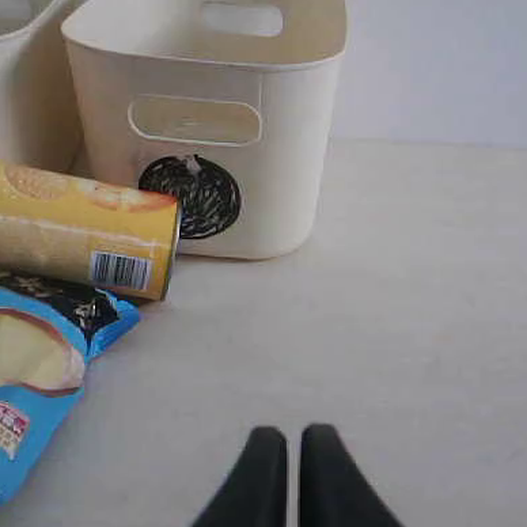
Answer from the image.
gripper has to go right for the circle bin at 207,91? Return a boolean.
false
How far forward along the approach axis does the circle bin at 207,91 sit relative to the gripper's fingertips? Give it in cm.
31.1 centimetres
